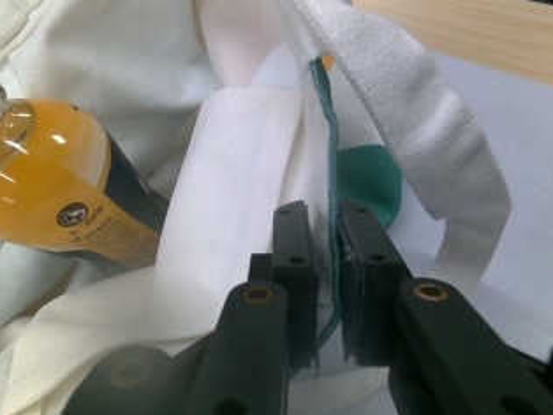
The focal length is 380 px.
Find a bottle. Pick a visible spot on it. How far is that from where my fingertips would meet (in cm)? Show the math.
Where the fingertips would meet: at (316, 239), depth ~ 11.2 cm
Bottle: at (51, 192), depth ~ 13.5 cm
Forward = object depth - fingertip depth = 13.5 - 11.2 = 2.3 cm
Right of the fingertips ~ -9.2 cm
Down from the fingertips ~ -1.5 cm
Straight-line distance = sqrt(forward**2 + right**2 + down**2) = sqrt(2.3**2 + (-9.2)**2 + (-1.5)**2) = 9.6 cm
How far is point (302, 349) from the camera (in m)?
0.081
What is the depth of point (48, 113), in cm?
13.8
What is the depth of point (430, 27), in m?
0.322
